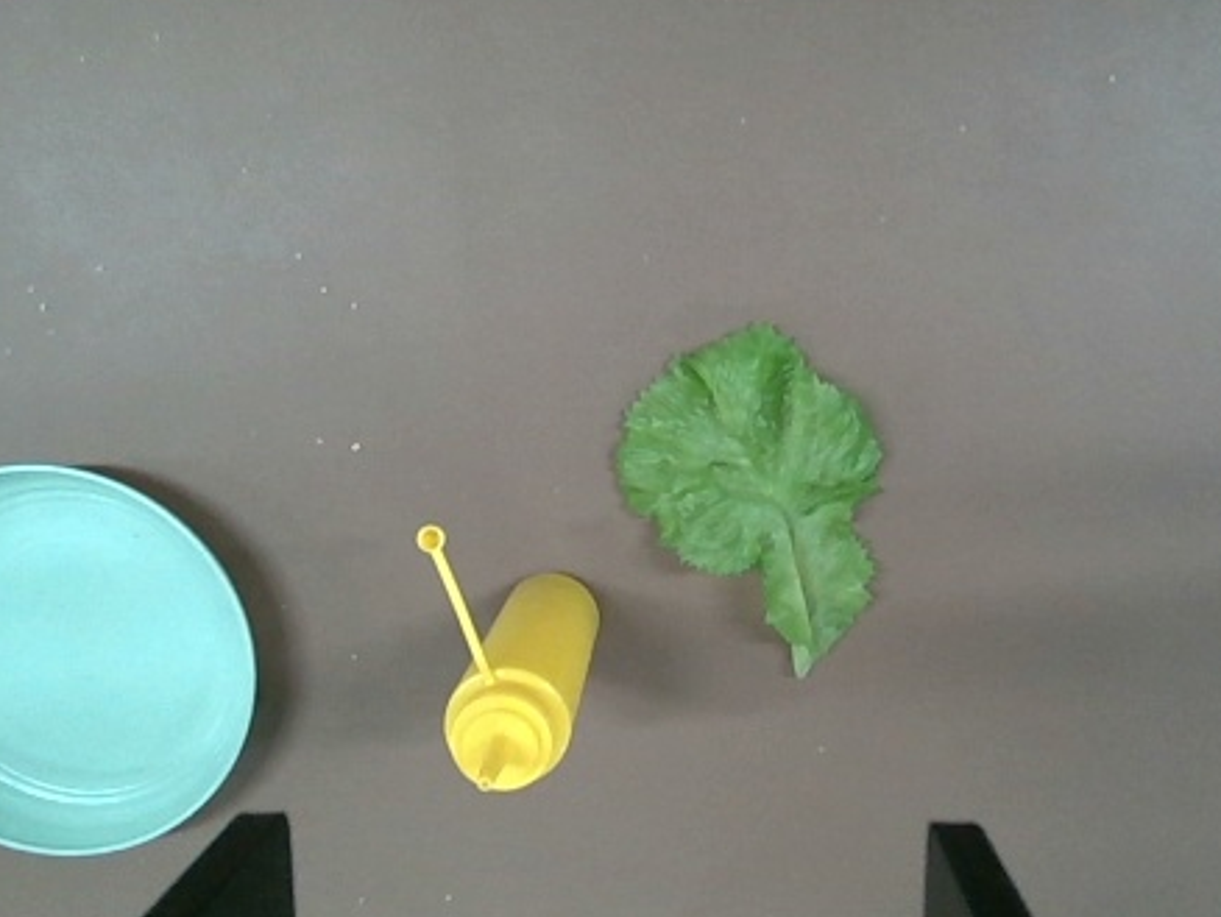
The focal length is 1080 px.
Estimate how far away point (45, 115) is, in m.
0.508
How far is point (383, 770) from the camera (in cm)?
55.7
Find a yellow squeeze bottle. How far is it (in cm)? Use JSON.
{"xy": [511, 712], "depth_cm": 39.4}
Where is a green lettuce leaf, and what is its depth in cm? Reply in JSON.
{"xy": [748, 455], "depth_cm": 52.2}
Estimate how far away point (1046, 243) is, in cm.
51.5
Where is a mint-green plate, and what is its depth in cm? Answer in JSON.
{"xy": [48, 642], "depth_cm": 54.1}
